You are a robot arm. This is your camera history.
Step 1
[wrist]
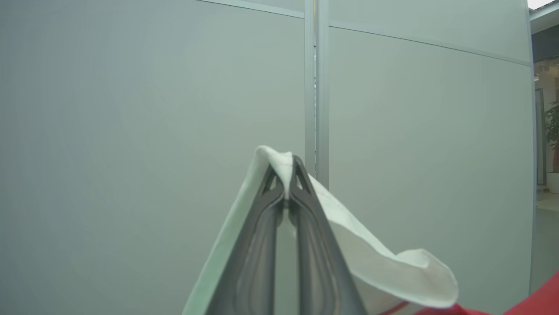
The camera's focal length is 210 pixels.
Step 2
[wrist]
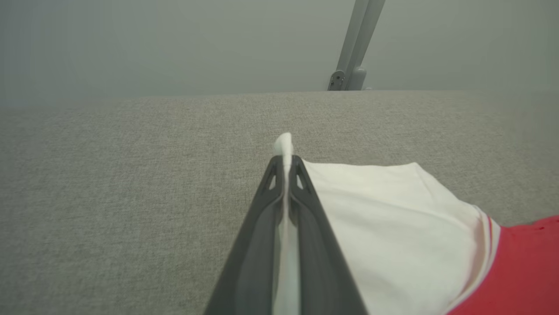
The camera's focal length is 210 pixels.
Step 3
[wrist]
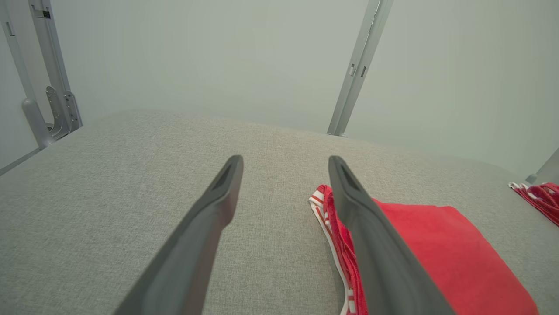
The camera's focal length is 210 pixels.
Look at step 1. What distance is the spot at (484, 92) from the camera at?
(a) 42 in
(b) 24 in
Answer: b
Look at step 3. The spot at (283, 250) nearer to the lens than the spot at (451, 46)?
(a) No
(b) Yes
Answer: b
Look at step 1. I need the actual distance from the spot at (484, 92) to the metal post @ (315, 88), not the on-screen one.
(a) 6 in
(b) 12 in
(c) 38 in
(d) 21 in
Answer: d
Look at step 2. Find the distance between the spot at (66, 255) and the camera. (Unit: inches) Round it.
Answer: 4 in
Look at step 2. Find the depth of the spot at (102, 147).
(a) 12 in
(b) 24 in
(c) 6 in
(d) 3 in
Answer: c
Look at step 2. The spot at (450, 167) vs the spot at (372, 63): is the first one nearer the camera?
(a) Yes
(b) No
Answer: a
